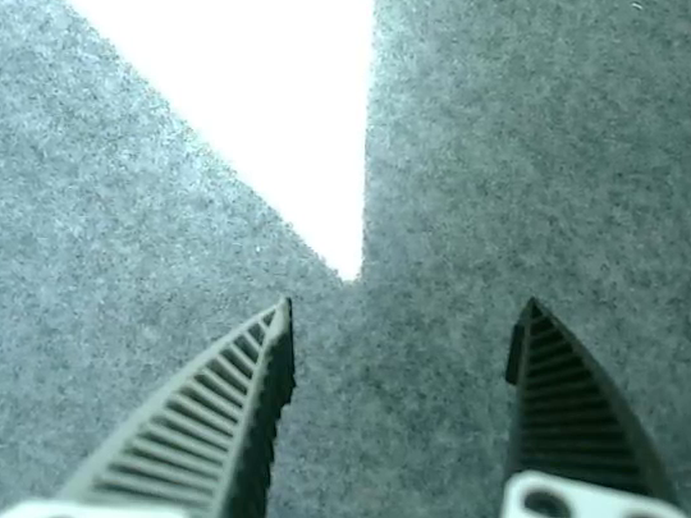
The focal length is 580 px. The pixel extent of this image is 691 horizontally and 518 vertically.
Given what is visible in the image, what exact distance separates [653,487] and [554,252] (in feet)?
0.599

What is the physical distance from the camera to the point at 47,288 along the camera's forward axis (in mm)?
217

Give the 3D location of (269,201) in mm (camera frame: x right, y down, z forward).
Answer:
(-31, -24, 236)

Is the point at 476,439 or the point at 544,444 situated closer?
the point at 544,444

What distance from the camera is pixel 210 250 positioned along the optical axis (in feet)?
0.749

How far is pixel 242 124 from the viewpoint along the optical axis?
0.241 metres

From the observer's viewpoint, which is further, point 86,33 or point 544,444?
point 86,33

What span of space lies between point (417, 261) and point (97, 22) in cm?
16.6

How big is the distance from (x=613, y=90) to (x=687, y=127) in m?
0.041

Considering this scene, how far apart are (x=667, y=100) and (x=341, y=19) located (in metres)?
0.161

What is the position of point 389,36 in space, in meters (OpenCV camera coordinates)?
(0.020, -0.101, 0.261)

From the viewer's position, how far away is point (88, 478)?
8.3cm

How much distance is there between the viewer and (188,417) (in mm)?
98

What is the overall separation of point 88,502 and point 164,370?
14.1 centimetres

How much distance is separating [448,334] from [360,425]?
0.051 m

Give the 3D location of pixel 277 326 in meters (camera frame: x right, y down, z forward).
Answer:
(-0.014, 0.014, 0.121)

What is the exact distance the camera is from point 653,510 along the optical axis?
0.239 ft

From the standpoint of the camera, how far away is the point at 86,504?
0.258 ft

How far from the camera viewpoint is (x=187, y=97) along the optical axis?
0.788 ft

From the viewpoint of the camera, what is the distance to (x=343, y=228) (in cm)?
24.0
